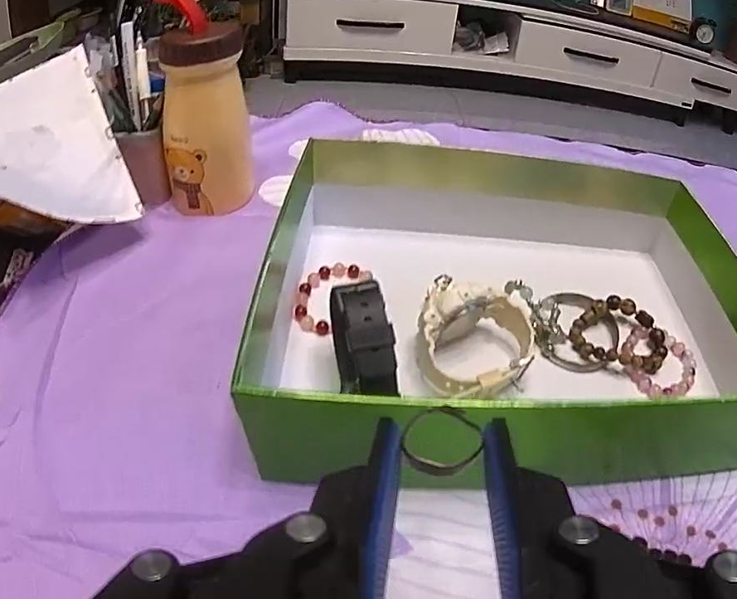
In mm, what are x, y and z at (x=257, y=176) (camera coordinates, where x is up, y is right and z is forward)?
(107, -99, 432)

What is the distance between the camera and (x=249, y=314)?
0.209m

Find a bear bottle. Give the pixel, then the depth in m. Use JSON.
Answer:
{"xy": [204, 125], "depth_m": 0.340}

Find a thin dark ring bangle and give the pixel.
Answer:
(440, 440)

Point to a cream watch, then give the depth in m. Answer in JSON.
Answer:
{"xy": [473, 337], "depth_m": 0.301}

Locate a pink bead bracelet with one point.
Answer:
(664, 362)

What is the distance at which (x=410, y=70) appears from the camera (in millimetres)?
1786

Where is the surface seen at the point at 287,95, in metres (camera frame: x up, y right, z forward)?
(0.722, -0.306, 1.709)

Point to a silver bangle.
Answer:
[556,341]

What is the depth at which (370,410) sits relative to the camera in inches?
7.17

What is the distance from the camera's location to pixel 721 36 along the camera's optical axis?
5.759 ft

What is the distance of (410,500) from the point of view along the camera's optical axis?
226mm

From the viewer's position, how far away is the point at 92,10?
265.0 centimetres

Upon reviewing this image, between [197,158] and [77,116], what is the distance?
0.125 meters

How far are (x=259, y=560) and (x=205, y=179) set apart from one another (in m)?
0.337

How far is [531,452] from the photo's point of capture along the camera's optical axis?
0.203 m

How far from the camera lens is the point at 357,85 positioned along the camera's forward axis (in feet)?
5.894

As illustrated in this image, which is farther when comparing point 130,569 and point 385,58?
point 385,58

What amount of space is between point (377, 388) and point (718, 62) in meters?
2.263

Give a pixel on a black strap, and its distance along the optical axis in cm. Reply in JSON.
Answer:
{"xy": [363, 337], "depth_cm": 22.8}

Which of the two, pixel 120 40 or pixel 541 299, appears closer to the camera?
pixel 541 299

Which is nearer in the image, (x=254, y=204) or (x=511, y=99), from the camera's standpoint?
(x=254, y=204)

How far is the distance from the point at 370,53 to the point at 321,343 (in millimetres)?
1671
